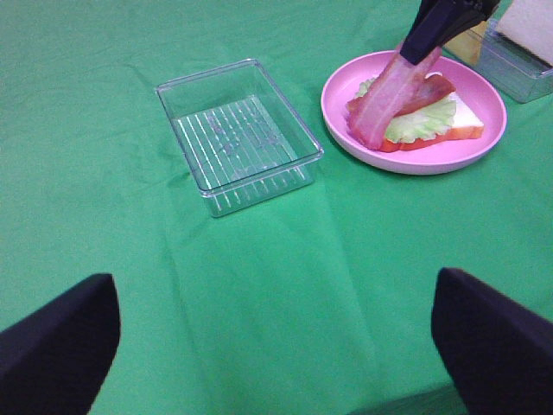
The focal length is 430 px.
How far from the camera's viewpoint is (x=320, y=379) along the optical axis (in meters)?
0.34

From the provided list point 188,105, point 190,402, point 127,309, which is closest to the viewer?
point 190,402

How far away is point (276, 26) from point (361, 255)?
0.43 m

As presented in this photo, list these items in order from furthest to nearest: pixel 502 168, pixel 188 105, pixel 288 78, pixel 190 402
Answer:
pixel 288 78 > pixel 188 105 > pixel 502 168 > pixel 190 402

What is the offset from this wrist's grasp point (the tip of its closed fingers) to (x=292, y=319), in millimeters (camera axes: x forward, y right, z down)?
(249, 15, 81)

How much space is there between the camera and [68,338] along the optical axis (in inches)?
3.68

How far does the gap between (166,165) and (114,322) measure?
39.0 cm

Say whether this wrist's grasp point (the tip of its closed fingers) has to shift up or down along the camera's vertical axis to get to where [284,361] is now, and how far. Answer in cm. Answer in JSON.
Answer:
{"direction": "down", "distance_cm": 10.8}

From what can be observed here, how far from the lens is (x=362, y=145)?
1.612ft

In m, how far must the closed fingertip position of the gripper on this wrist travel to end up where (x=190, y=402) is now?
0.26

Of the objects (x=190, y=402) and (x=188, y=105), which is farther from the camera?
(x=188, y=105)

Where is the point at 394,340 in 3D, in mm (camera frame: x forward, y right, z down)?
(355, 99, 125)

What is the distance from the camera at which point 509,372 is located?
0.287 ft

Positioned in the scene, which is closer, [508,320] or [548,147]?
[508,320]

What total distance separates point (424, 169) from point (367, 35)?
0.984 feet

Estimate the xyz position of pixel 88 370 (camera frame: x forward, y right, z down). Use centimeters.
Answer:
(10.3, -4.4, 4.3)

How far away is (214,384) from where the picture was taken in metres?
0.34

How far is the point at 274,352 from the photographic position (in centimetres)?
35.2

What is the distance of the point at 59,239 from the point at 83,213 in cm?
3.6

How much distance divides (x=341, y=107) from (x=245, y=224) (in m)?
0.20

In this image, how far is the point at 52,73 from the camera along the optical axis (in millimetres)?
620

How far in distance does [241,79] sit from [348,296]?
0.31 metres

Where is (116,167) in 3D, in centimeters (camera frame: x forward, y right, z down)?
(49.4, -18.3, -2.5)

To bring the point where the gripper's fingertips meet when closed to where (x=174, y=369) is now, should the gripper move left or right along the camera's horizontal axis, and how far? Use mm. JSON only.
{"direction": "left", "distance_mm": 81}

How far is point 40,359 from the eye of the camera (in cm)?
8.3

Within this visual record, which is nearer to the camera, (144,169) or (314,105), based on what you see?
(144,169)

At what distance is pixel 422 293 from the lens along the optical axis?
1.250 ft
